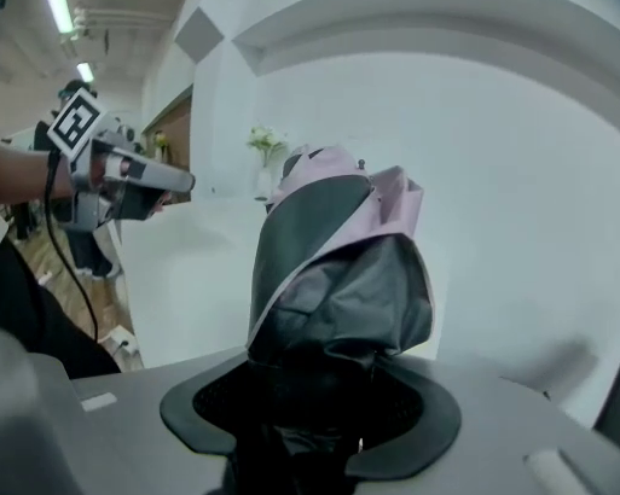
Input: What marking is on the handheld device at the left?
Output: A black and white square marker
Input: Between the spot located at (x=334, y=268) and the point at (x=390, y=130), what's the distance? No need to be exact.
Output: It's about 53 centimeters.
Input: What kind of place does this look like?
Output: It looks like an indoor room with white walls and a grey tabletop.
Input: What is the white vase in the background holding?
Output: Pale flowers with green stems
